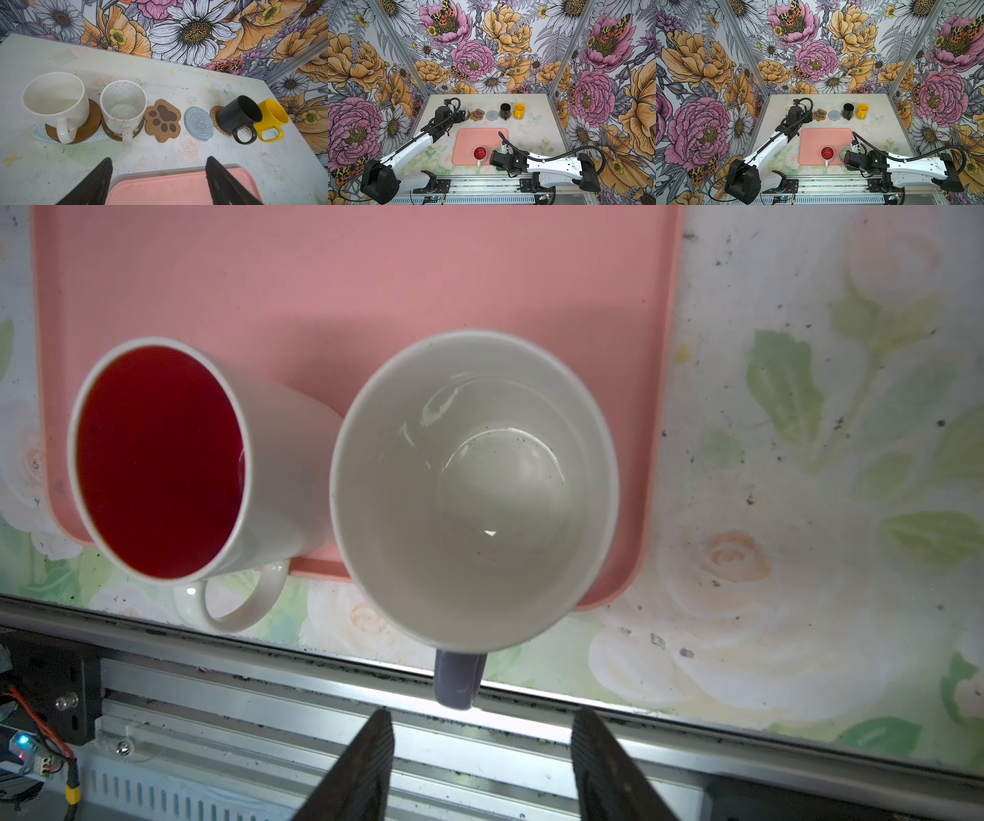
(1) State whether the red-lined mug near x=159, y=460 appears left or right of the gripper.
Solution: Going by the photo, left.
(2) From the gripper's perspective, how far above or below its aim is the red-lined mug near x=159, y=460 in inches?
Solution: A correction of 1.7 inches up.
(3) To reach the tray near x=373, y=269, how far do I go left or right, up or down, forward or back in inches?
Solution: The move is 2.2 inches to the left, 4.8 inches up and 6.6 inches forward.
(4) what's the in-plane offset to the lavender-handled mug near x=475, y=487 from the tool tip's line
(Unit: inches)
Solution: 0.1 inches to the left and 1.0 inches up.
